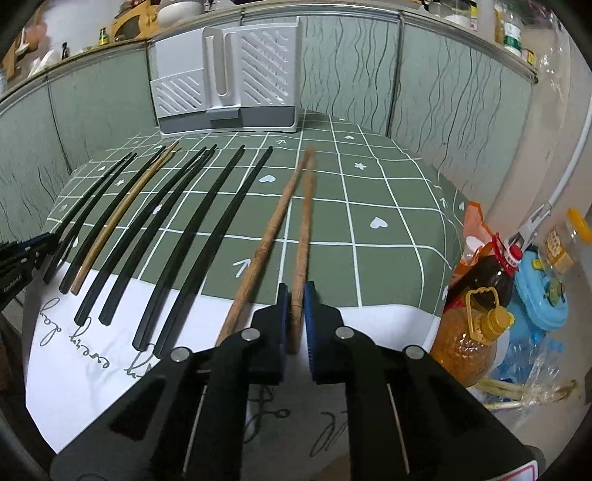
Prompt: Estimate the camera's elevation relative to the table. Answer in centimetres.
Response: 11.5

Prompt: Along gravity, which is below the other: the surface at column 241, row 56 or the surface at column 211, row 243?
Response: surface at column 211, row 243

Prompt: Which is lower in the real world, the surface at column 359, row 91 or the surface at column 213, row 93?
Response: surface at column 359, row 91

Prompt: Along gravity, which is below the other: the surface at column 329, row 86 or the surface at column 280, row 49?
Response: surface at column 329, row 86

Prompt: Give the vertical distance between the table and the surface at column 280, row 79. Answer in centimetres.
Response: 8.2

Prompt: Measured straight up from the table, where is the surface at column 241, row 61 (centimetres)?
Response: 11.3

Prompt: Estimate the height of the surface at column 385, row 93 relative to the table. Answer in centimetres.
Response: 4.3

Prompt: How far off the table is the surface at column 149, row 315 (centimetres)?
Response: 0.0

